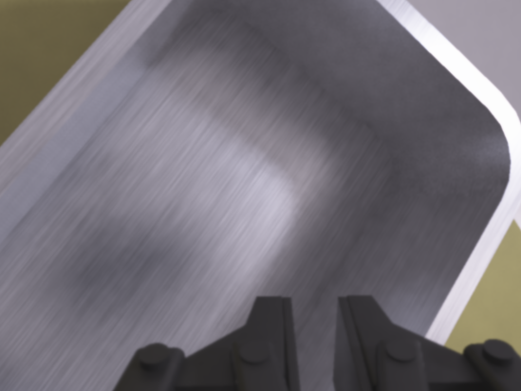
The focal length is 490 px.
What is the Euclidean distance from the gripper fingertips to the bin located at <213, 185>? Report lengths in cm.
about 13.2 centimeters

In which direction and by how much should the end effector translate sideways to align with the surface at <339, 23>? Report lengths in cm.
right by 2.0 centimeters

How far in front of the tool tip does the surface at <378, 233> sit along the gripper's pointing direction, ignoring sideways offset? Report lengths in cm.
about 12.7 centimeters

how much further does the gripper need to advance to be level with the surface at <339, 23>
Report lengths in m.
about 0.116 meters

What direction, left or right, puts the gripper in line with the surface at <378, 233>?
right

